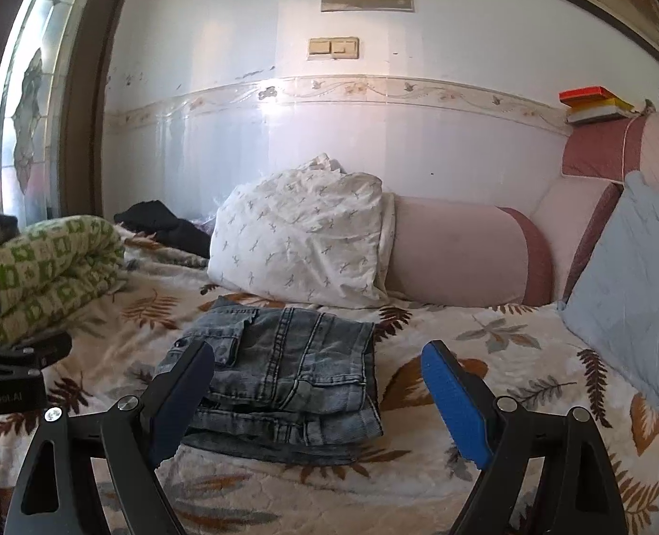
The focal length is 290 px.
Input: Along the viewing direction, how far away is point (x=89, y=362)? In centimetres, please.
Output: 28.3cm
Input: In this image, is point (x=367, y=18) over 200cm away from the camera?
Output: no
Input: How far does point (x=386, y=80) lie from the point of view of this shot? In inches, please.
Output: 30.4in
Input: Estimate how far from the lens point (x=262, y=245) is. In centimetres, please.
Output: 56.6cm
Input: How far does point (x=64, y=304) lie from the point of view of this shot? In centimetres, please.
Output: 36.2cm
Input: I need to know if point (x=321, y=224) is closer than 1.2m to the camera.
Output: yes
